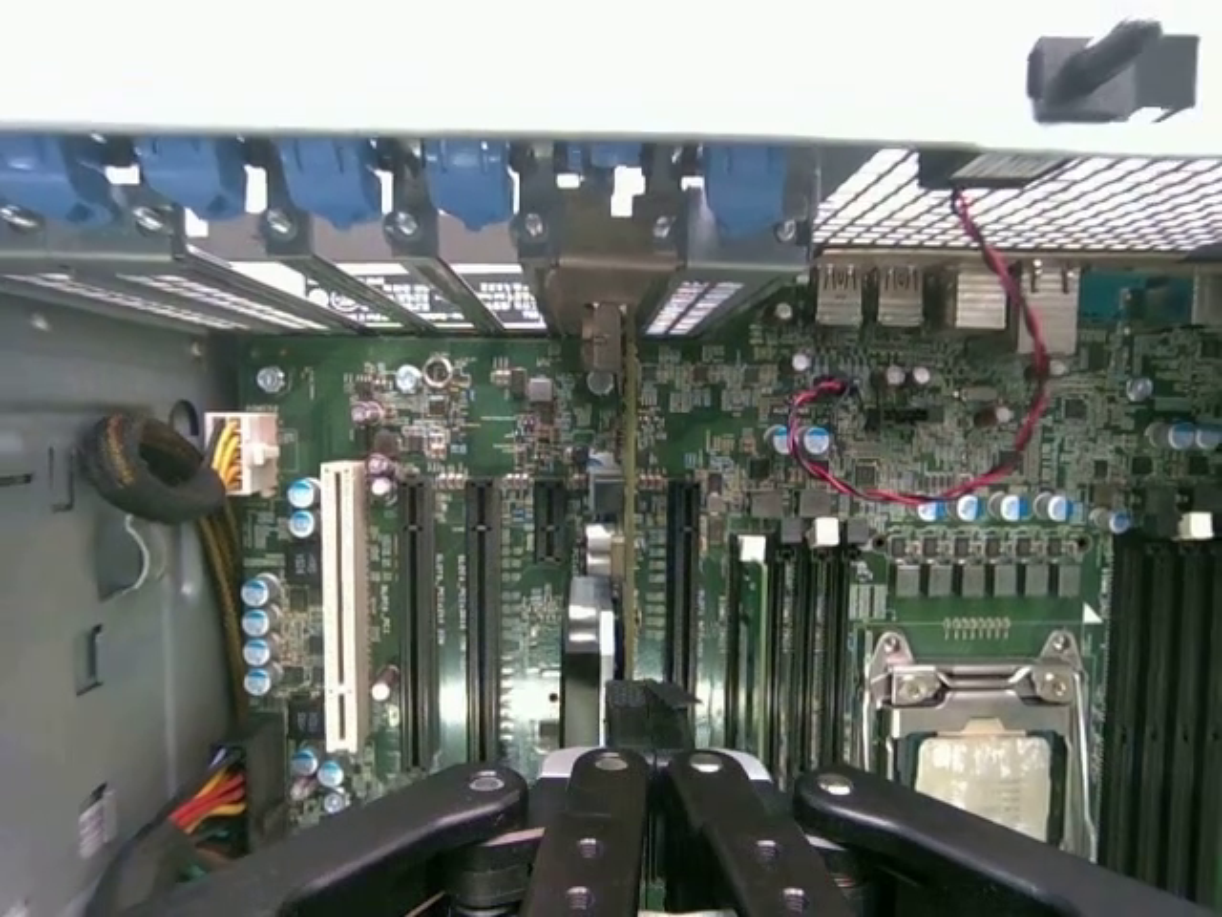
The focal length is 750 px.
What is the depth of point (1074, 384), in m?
0.236
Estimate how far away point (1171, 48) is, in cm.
8.2
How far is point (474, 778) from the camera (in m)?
0.101
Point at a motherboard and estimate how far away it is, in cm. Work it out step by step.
Pixel: (468, 478)
Endpoints: (245, 564), (1114, 564)
Span in pixels = 1114 - 245 = 869 px
True span ≈ 27.4 cm
Depth = focal length × true span / span in pixels = 750 × 27.4 / 869 = 23.6 cm
